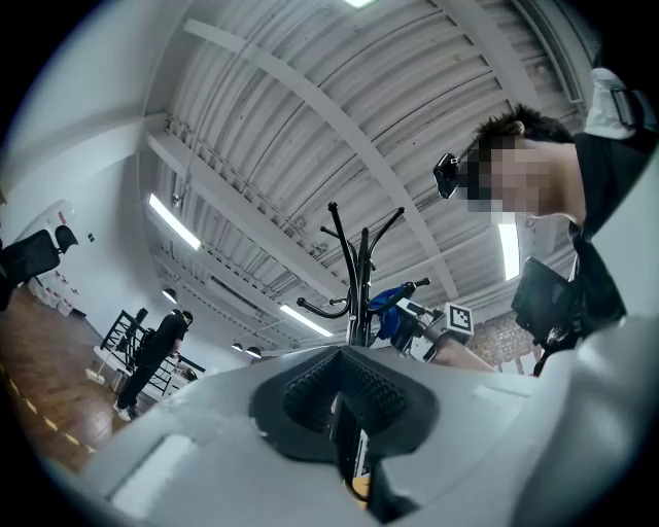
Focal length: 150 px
the spot at x=206, y=212 ↔ the pole at pixel x=361, y=288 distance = 312 centimeters
the spot at x=205, y=332 ↔ the spot at x=378, y=276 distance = 600 centimeters
the spot at x=431, y=247 ↔ the spot at x=323, y=315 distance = 175 centimeters
the spot at x=270, y=164 ↔ the spot at x=435, y=274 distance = 274 centimeters
the spot at x=378, y=276 distance from viewpoint = 245 centimeters
nearer the camera, the pole at pixel x=361, y=288 or the spot at x=205, y=332 = the pole at pixel x=361, y=288
